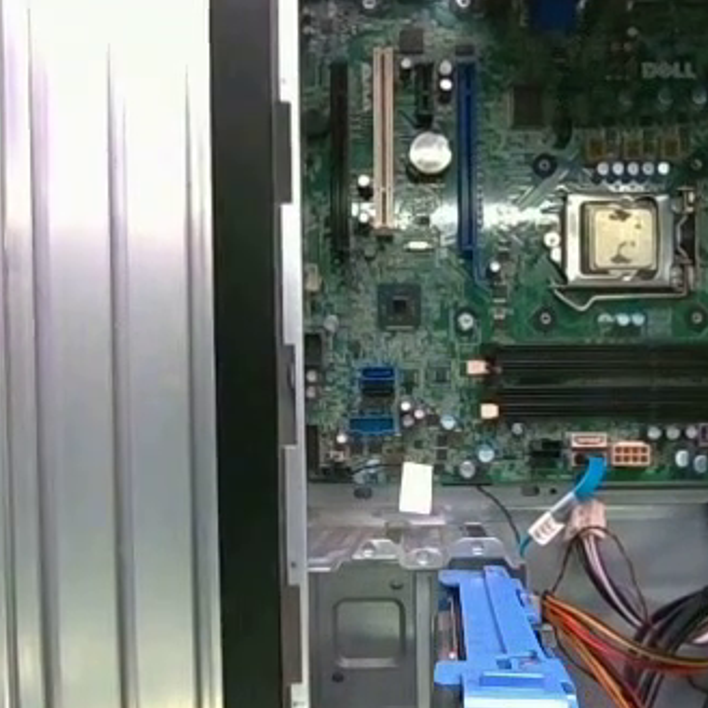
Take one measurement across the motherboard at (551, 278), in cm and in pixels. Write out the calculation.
True size ≈ 22.8 cm
Edges: (551, 1), (551, 480)
Size in the image = 480 - 1 = 479 px
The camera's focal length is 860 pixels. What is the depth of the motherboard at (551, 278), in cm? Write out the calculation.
Depth = focal length × true size / size in the image = 860 × 22.8 / 479 = 40.9 cm
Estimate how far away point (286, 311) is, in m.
0.268
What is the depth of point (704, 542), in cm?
43.6
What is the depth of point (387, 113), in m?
0.400
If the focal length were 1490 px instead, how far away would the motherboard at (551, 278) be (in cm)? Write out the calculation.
Depth = focal length × true size / size in the image = 1490 × 22.8 / 479 = 70.9 cm
